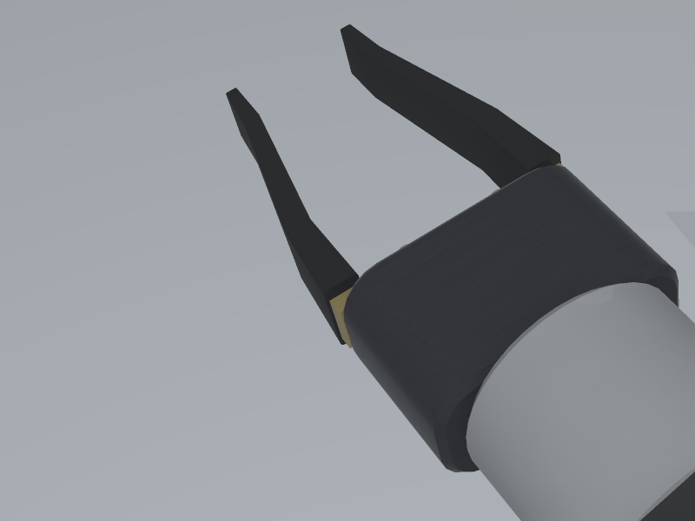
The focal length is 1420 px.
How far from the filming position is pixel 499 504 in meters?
0.663

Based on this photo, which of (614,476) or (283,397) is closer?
(614,476)

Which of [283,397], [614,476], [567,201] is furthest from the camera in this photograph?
[283,397]

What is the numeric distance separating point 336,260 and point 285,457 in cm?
25.5

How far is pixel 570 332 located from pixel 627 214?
392 mm

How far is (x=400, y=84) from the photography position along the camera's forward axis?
0.492m

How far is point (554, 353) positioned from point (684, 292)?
0.373 metres

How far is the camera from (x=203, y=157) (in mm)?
776

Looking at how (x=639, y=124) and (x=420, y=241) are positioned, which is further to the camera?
(x=639, y=124)

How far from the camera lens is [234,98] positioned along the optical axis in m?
0.498

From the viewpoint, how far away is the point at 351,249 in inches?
29.25

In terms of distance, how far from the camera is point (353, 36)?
1.660 feet

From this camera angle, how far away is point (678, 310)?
39.5 cm

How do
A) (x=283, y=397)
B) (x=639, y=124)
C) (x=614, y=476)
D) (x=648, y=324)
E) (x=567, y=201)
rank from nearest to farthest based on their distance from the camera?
(x=614, y=476) < (x=648, y=324) < (x=567, y=201) < (x=283, y=397) < (x=639, y=124)

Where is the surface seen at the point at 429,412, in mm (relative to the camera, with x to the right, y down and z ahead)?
(23, 42, 398)

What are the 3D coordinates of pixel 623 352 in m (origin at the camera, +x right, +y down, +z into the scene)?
(0.072, 0.024, 0.372)

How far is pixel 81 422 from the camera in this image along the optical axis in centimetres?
68.5

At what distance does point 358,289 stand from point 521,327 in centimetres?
5.2

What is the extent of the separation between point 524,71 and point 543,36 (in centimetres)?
3.0

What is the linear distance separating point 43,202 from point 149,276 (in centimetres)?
7.6

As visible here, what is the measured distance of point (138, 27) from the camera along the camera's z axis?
830mm

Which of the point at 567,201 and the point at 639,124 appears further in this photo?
the point at 639,124

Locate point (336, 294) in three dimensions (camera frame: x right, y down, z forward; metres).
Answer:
(-0.003, 0.011, 0.436)
